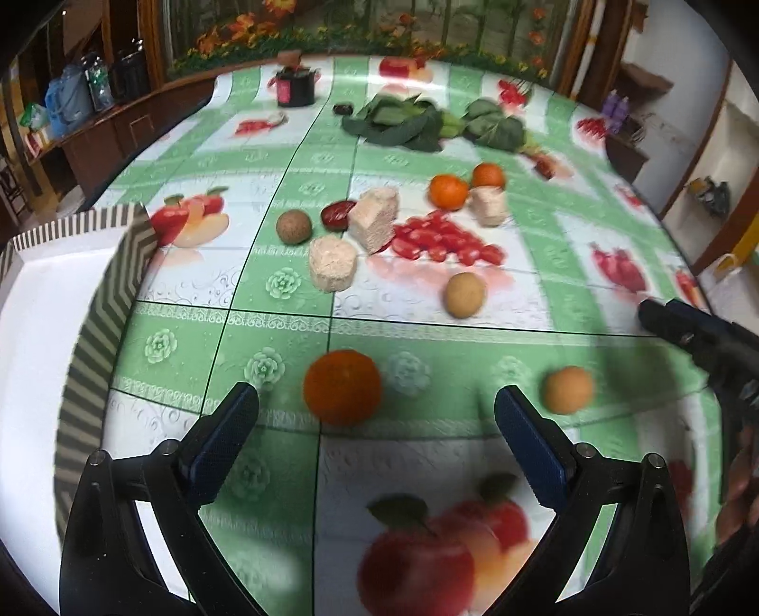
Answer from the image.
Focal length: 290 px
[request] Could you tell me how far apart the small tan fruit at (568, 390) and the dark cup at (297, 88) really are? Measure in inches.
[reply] 17.8 in.
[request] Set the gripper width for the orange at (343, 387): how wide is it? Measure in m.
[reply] 0.031 m.
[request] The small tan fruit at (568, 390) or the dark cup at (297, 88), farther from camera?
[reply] The dark cup.
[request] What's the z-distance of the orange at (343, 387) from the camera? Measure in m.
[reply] 0.107 m.
